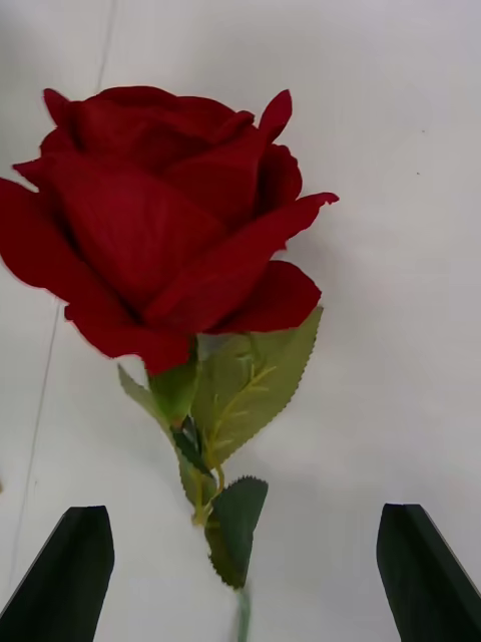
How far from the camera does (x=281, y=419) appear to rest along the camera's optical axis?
17.1 cm

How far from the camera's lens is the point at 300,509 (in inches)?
7.39

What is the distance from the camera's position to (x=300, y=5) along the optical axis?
0.117m

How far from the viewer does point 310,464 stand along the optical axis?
6.99 inches

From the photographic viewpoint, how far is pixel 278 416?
0.171m

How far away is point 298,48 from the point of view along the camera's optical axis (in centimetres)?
12.1

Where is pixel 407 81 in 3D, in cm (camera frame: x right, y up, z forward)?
(5.3, 7.4, 12.0)

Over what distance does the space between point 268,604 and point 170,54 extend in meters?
0.262

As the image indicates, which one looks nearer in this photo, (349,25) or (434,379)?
(349,25)

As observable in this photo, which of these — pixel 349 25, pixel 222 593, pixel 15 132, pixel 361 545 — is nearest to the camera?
pixel 349 25

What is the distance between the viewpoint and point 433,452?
0.166 m

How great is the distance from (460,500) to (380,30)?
7.26 inches

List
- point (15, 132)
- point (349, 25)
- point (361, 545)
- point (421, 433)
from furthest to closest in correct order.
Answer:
point (361, 545)
point (421, 433)
point (15, 132)
point (349, 25)

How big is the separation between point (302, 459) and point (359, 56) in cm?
15.5

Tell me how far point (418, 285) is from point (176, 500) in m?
0.151

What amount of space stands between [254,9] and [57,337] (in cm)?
14.2

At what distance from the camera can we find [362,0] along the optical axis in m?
0.114

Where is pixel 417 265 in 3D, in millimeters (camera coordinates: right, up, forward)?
(65, 20, 139)

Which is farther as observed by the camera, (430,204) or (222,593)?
(222,593)

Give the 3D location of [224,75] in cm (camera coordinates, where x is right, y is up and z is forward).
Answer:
(-0.3, 8.0, 12.6)

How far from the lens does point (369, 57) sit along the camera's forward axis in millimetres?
119
